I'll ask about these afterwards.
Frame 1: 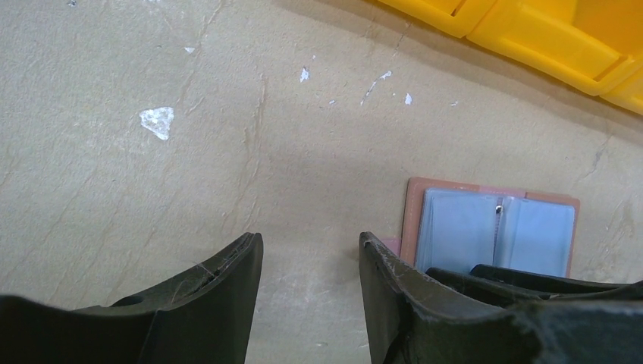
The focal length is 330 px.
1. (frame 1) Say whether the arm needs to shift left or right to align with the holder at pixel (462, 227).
Hmm, right.
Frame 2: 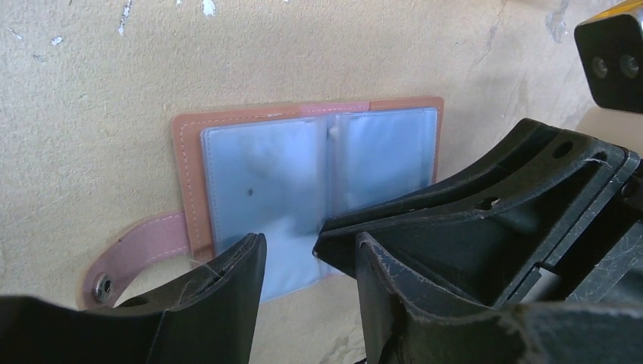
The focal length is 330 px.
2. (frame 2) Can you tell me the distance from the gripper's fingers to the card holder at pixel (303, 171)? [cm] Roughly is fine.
4 centimetres in a straight line.
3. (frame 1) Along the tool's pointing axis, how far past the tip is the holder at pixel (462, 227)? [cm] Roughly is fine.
Around 5 centimetres forward.
